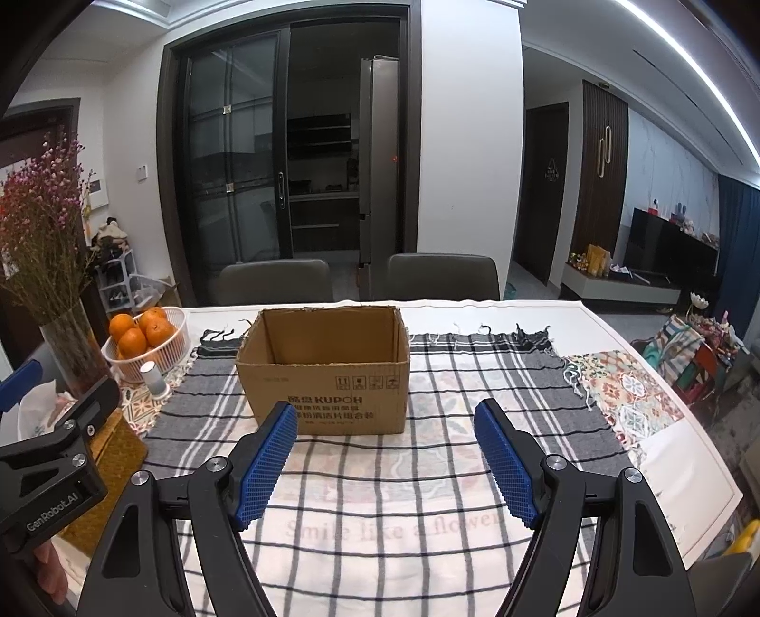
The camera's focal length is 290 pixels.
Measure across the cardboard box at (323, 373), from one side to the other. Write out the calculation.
Real span ≈ 20.3 cm
Opposite edges: (323, 308), (323, 434)
Span in pixels = 434 − 308 = 126 px
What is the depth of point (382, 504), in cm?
33.5
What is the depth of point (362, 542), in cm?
28.6
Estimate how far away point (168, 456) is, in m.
0.355
